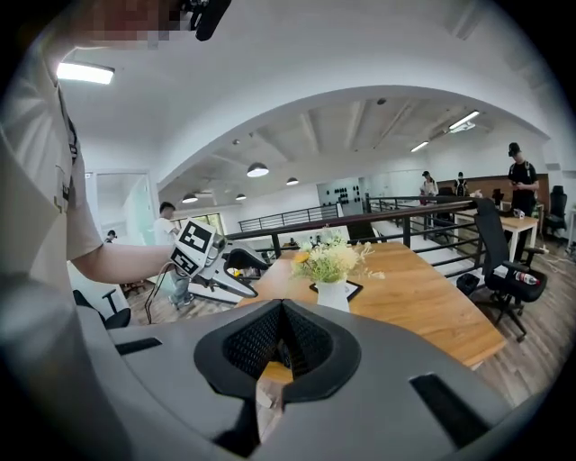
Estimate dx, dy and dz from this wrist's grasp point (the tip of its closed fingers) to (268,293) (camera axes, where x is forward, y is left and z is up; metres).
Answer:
(0.590, 0.092, -0.288)

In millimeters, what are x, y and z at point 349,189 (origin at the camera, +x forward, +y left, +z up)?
(7458, -3701, 2403)

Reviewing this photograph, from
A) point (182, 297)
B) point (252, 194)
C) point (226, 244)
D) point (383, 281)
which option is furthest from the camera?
point (252, 194)

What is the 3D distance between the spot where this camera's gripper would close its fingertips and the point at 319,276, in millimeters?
205

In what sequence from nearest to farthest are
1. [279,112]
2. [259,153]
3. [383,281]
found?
[383,281], [279,112], [259,153]

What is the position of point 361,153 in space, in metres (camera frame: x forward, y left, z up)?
(5.751, -3.689, 3.808)

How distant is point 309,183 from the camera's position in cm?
683.3

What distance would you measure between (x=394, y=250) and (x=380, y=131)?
576.7 centimetres

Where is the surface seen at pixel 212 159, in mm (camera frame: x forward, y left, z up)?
(4314, 2718, 2582)

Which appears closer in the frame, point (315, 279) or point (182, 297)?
point (315, 279)

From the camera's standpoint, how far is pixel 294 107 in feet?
3.660

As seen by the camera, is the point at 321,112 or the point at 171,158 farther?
the point at 321,112

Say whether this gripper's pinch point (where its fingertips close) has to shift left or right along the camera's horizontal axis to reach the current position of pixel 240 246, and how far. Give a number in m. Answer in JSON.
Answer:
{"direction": "left", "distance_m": 0.103}

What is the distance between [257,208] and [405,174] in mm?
8341

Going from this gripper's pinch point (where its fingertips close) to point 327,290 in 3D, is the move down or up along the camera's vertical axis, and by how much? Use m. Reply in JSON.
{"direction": "down", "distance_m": 0.084}

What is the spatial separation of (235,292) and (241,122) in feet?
5.494

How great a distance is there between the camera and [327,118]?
3458 millimetres

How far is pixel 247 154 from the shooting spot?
4.626m

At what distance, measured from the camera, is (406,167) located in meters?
5.128

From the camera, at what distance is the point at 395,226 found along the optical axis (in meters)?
3.736

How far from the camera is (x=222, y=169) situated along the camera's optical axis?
531.3 centimetres

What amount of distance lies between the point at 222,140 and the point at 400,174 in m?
7.672

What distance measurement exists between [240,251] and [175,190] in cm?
592.2

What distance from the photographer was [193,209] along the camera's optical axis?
537.4 centimetres

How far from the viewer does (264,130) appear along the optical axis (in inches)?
137.75

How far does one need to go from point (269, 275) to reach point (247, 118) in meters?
1.576

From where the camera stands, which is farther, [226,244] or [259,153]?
[259,153]
